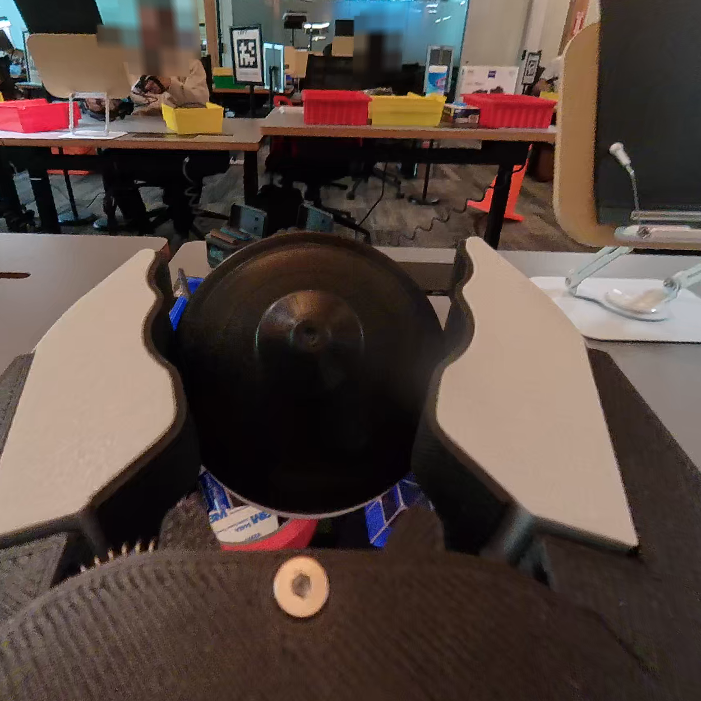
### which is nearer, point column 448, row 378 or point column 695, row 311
point column 448, row 378

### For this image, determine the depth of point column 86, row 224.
264.0 cm

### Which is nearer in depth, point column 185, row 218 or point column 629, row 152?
point column 629, row 152

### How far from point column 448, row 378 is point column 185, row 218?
229.8 cm

